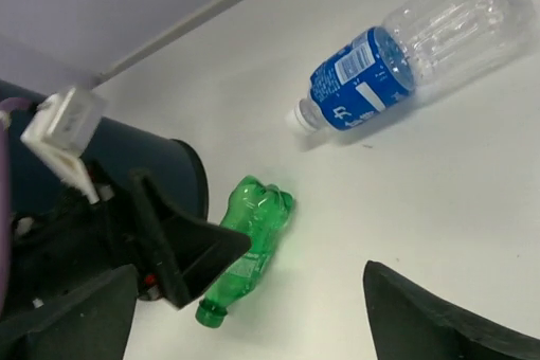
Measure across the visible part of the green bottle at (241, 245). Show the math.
True size ~ 15.8 cm
Edge pixels: (205, 326), (270, 184)
Size in pixels = sqrt((270 - 205)**2 + (326 - 184)**2) = 156 px
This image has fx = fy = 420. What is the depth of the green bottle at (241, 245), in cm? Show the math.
Depth = focal length * true size / size in pixels = 420 * 15.8 / 156 = 42.5 cm
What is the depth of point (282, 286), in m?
0.415
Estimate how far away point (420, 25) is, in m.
0.315
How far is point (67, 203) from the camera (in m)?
0.292
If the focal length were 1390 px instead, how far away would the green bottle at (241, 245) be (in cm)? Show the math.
Depth = focal length * true size / size in pixels = 1390 * 15.8 / 156 = 140.8 cm
